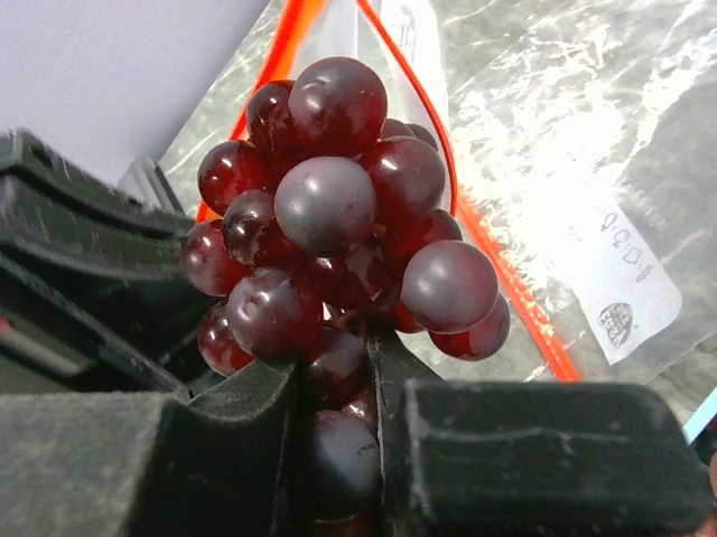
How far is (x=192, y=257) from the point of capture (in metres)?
0.114

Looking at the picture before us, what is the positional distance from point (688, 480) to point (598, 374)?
27.9 centimetres

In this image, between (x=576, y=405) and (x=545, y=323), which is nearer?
(x=576, y=405)

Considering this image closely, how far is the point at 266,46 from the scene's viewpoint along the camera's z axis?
511mm

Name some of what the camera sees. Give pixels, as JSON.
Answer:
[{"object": "orange-red zipper strip", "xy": [499, 263]}, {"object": "clear zip-top bag", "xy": [559, 134]}]

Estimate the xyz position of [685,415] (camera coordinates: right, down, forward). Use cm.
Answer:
(18.2, 8.6, 24.9)

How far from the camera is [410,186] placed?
9.5 centimetres

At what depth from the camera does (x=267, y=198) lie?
10.0 cm

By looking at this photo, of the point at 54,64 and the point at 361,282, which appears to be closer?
the point at 361,282

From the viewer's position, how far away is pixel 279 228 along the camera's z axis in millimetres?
99

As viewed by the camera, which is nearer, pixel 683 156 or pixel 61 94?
pixel 683 156

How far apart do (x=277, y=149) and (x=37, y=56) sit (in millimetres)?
528

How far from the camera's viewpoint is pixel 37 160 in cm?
13.5

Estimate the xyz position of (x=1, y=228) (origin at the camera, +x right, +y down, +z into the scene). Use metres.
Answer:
(-0.092, -0.009, 0.110)

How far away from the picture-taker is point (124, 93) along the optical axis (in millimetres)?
540

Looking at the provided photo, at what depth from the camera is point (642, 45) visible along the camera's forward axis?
29.8cm

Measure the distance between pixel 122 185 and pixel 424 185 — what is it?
2.091 ft

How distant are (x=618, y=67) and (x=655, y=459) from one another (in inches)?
13.67
